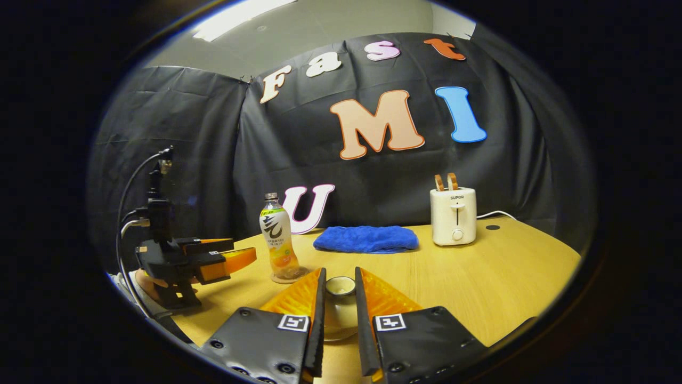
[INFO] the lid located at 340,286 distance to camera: 12.1 centimeters
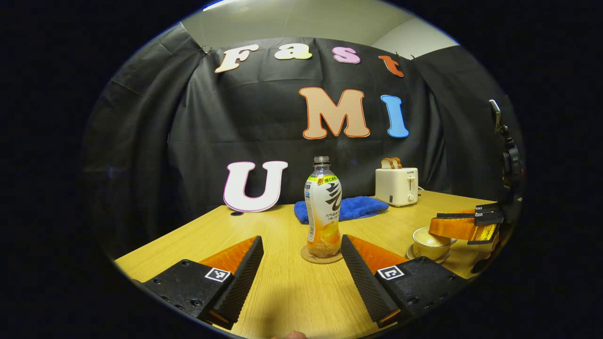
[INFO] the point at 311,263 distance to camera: 22.8 centimeters
